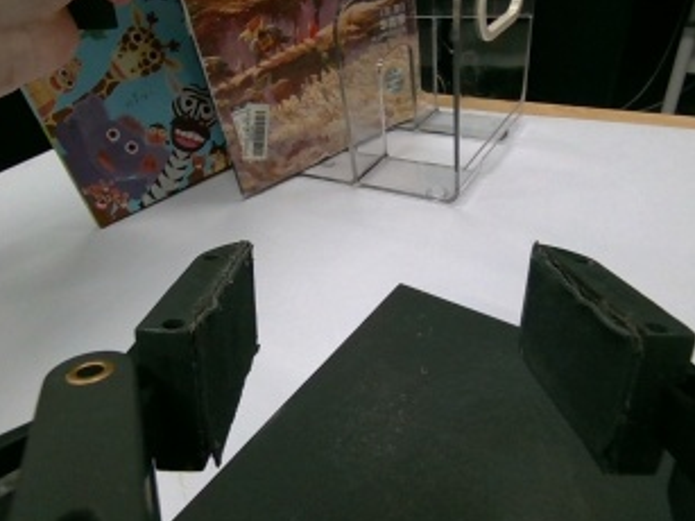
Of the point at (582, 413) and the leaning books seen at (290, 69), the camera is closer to the point at (582, 413).
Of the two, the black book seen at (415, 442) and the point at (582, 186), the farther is the point at (582, 186).
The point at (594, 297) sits 0.083 m from the camera.
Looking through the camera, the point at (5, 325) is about 0.293 m away.
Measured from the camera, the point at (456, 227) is 0.310 m away.
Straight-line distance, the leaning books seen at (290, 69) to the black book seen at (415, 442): 0.294 m.
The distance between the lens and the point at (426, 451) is 0.152 m.
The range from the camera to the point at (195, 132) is 0.392 m.
